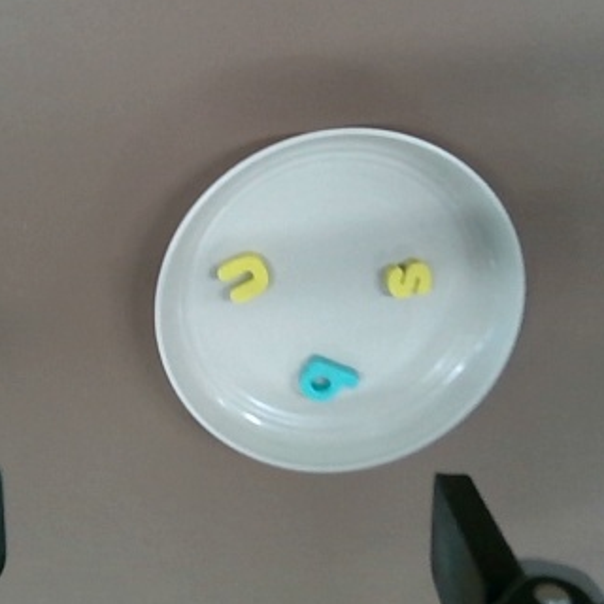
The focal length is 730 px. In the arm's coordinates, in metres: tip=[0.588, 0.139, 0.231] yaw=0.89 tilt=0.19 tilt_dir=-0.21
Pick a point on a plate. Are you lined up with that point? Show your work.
Plate: pixel (308, 344)
Spot straight below the gripper: (208, 219)
Offset right in the image ≈ 0.053 m
Offset up in the image ≈ -0.080 m
Image right, in the arm's axes = (cos(yaw), sin(yaw)) = (cos(0.89), sin(0.89)) = (0.629, 0.777)
Image up, in the arm's axes = (-sin(yaw), cos(yaw)) = (-0.777, 0.629)
Move = offset right × image right + offset up × image up = 0.053 × (0.629, 0.777) + (-0.080) × (-0.777, 0.629) = (0.095, -0.009) m
Goal = tip + move = (0.588, 0.139) + (0.095, -0.009) = (0.683, 0.130) m
Distance to move = √(0.095² + (-0.009)²) = 0.095 m
Lined up (within 0.02 m)? 0.095 ≥ 0.02, so no
